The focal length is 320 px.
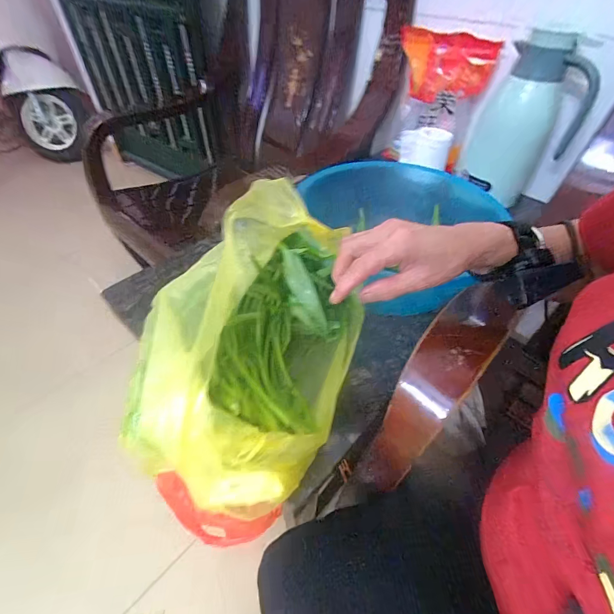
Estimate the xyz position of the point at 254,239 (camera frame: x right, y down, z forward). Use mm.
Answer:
(-59, -76, 359)

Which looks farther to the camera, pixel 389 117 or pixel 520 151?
pixel 389 117

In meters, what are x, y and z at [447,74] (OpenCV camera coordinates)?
(0.298, -0.491, 0.676)

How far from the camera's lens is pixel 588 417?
198 mm

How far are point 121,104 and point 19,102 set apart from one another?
70.0cm

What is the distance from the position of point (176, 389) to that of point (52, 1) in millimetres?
2208

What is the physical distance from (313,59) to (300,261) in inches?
35.08

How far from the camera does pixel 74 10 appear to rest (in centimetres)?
142.1

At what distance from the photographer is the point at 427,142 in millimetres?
764

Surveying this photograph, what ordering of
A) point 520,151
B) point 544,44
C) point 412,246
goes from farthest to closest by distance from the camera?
point 520,151 > point 544,44 > point 412,246

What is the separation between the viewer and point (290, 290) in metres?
0.375

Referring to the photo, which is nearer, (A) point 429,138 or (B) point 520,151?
(B) point 520,151

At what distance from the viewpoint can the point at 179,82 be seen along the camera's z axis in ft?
4.521

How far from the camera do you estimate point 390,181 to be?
0.604 metres

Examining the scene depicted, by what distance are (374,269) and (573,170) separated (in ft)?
1.982

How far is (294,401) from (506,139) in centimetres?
65.2

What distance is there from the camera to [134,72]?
1.470m

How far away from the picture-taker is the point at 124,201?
3.470 feet

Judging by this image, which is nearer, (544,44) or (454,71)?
(544,44)

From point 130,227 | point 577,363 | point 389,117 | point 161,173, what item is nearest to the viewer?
point 577,363

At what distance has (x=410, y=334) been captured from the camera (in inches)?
18.10

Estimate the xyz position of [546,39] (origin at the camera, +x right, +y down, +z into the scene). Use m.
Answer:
(0.401, -0.449, 0.536)

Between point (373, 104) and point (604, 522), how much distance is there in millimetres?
913
